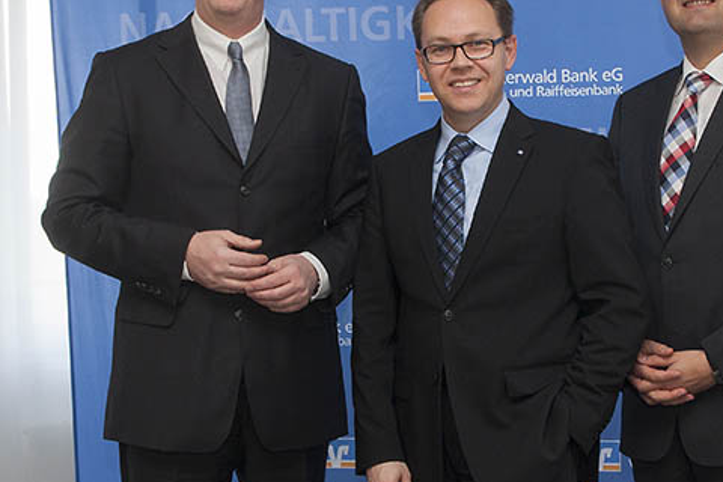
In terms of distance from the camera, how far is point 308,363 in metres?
1.98

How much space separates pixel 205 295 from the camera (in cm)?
194

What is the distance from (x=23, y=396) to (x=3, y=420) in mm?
132

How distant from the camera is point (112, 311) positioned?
2.99 meters

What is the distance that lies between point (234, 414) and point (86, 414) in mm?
1240

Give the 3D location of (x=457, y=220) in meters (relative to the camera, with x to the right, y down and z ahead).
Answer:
(0.19, -0.04, 1.84)

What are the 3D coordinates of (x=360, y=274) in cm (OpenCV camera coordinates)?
(0, 7, 192)

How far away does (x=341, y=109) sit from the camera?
206 centimetres

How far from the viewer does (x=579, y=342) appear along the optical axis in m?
1.80

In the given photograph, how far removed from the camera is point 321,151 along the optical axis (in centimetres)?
201

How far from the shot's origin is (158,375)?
1.94m

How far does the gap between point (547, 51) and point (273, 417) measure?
60.2 inches

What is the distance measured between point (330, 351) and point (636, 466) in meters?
0.68

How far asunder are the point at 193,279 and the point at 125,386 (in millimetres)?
270

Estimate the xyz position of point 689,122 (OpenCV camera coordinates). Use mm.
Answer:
(665, -240, 1884)

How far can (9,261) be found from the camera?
4.16 m

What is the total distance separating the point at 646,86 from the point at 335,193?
71 centimetres

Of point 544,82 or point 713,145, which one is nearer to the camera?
point 713,145

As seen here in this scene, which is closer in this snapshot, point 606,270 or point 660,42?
point 606,270

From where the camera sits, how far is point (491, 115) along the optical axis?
1872 millimetres

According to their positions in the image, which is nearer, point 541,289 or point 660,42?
point 541,289
